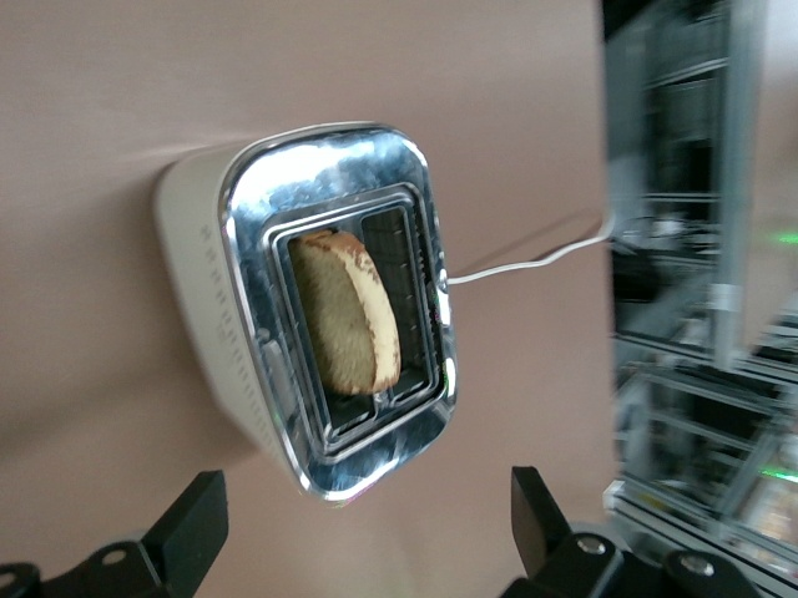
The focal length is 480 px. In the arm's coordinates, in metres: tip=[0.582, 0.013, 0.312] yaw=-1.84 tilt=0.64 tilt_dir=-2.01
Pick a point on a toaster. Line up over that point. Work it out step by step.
Toaster: at (249, 338)
Where the gripper would land: (171, 310)
Error right in the image ≈ 0.009 m
Error up in the image ≈ 0.014 m, ignoring height (the point only appears below the landing spot because of the viewpoint)
Image right, in the arm's axes = (cos(yaw), sin(yaw)) = (cos(-1.84), sin(-1.84)) = (-0.266, -0.964)
Image up, in the arm's axes = (-sin(yaw), cos(yaw)) = (0.964, -0.266)
Move = error right × image right + error up × image up = 0.009 × (-0.266, -0.964) + 0.014 × (0.964, -0.266) = (0.011, -0.012) m
Target = tip + move = (0.582, 0.013) + (0.011, -0.012) = (0.593, 0.001) m
Length of the move = √(0.011² + (-0.012)²) = 0.016 m
Lined up before the move (within 0.02 m)? 0.016 < 0.02, so yes
